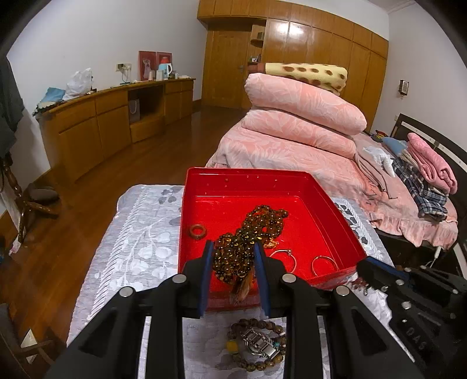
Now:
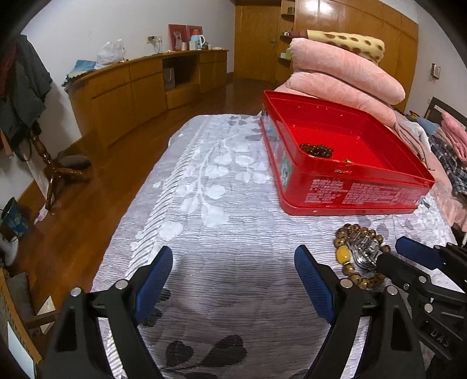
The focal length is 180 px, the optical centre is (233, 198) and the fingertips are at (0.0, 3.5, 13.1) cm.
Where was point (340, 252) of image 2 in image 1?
[229, 344]
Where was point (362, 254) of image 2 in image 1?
[251, 347]
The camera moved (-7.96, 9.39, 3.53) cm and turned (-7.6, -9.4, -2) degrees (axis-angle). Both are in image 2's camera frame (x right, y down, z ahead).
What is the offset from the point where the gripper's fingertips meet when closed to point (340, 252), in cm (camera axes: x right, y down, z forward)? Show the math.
Same point in image 1: (229, 344)
Lens distortion: too large to triangulate
Depth ~ 13.3 cm
Right of the camera ~ 9.5 cm
Down from the camera ~ 4.7 cm
From the fingertips = (right, down, depth) - fingertips = (9.5, 4.7, 13.3) - (0.0, 3.5, 13.1) = (9.5, 1.2, 0.2) cm
Between the fingers? no
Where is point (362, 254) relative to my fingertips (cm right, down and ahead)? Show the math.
Same point in image 1: (251, 347)
Lens distortion: too large to triangulate
Depth ~ 12.8 cm
Right of the camera ~ 12.0 cm
Down from the camera ~ 5.2 cm
From the fingertips = (right, down, depth) - fingertips = (12.0, 5.2, 12.8) - (0.0, 3.5, 13.1) = (12.0, 1.7, -0.3) cm
Between the fingers? no
